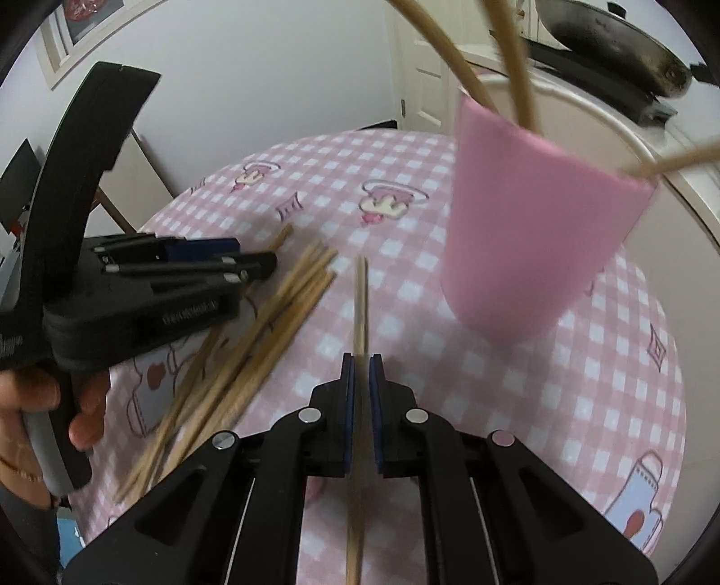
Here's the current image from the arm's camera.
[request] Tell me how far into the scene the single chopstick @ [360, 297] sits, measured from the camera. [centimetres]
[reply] 15.8
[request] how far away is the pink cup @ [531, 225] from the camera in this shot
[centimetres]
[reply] 7.0
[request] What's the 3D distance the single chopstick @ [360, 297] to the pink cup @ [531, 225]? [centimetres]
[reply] 10.4
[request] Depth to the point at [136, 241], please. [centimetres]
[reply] 12.6
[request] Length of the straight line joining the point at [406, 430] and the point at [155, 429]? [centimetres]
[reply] 16.4
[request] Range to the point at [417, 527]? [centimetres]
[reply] 9.1
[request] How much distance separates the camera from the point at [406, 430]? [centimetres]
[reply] 7.6
